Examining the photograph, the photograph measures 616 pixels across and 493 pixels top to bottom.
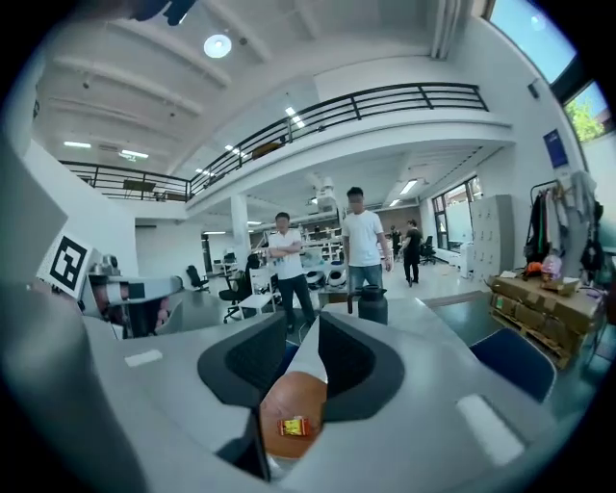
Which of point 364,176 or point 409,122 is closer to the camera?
point 409,122

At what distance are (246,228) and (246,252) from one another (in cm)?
51.4

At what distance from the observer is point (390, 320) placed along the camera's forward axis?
63.9 cm

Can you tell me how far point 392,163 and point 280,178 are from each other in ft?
7.709

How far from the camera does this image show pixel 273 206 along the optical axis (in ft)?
15.575

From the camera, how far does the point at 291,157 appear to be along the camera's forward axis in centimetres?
221.5

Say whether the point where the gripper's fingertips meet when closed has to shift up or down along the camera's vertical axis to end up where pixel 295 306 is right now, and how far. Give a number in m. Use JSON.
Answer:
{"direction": "down", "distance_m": 1.144}

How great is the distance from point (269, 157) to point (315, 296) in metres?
2.588

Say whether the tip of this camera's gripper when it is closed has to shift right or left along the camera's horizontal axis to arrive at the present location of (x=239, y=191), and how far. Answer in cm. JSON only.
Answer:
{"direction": "left", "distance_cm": 135.2}

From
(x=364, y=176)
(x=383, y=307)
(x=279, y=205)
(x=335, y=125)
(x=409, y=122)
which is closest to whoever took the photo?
(x=383, y=307)

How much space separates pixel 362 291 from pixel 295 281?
1.308 meters

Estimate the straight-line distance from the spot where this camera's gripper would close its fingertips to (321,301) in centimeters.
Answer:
261.2

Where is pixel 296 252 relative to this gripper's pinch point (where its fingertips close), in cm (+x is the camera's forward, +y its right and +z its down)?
(174.5, -10.5, 8.5)

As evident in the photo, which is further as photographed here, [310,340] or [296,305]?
[296,305]

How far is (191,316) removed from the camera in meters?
2.321

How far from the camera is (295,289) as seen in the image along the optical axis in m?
1.856

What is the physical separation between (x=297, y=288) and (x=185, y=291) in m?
4.975

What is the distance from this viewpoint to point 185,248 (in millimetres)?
4603

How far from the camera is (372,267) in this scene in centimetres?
163.2

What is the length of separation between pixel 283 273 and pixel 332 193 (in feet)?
4.662

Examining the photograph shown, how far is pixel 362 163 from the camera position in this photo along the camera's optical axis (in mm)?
2649

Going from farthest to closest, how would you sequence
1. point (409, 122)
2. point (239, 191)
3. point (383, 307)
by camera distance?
point (239, 191) → point (409, 122) → point (383, 307)

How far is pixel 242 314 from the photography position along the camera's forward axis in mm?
1850

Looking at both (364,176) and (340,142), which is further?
(364,176)

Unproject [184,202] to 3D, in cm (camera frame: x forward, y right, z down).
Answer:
(374.7, -383.4, -124.1)

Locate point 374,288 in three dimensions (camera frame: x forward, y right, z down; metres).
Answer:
(0.594, 0.307, 0.206)

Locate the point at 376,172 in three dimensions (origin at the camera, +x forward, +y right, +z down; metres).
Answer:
(3.072, 1.688, -1.640)
